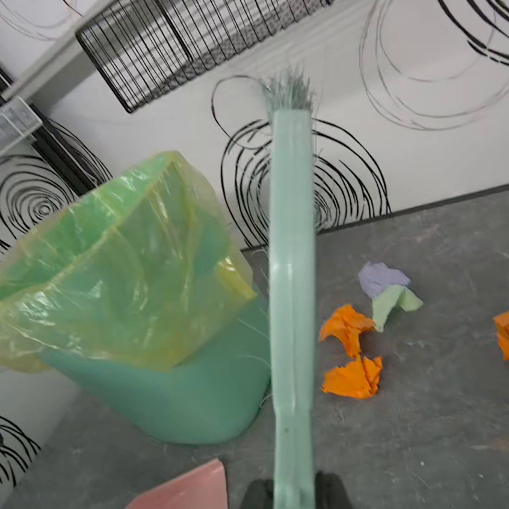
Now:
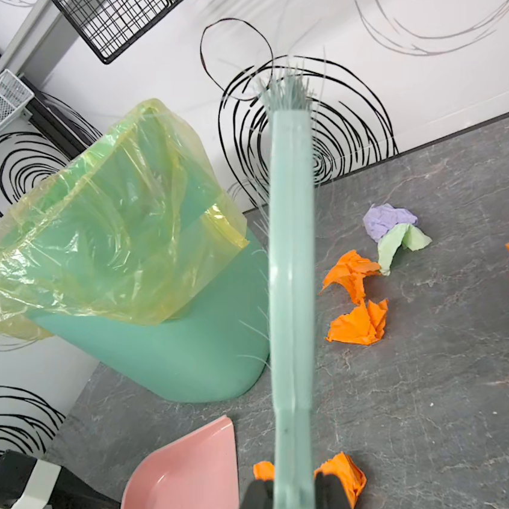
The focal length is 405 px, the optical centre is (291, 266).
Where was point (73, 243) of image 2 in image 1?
[96, 290]
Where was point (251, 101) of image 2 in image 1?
[256, 150]
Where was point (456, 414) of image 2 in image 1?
[446, 475]
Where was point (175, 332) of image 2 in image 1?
[180, 376]
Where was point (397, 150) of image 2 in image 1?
[390, 209]
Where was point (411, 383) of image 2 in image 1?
[403, 441]
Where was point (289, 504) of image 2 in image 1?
on the gripper
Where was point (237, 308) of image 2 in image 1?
[237, 355]
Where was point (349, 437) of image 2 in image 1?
hidden
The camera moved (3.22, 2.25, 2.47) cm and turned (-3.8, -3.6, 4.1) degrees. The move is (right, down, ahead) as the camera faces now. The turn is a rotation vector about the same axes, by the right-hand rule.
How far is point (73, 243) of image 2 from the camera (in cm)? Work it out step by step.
Match in image 1: (96, 290)
Lens distortion: small
Without the rotation = (96, 290) rotated by (3.8, 3.6, -4.1) degrees = (128, 275)
Disparity in x = 128 - 73 = 55 px
Pixels from centre = 128 - 291 = -163 px
Depth = (focal length * move right - pixels from centre * move ahead) / disparity = (405 * 3.22 - (-163) * 2.47) / 55 = (1304.1 - (-402.61)) / 55 = 1706.71 / 55 = 31.0 cm
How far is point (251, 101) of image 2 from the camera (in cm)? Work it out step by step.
Match in image 1: (256, 150)
Lens distortion: small, but non-square pixels can throw off triangulation
Depth by eye: about 65.4 cm
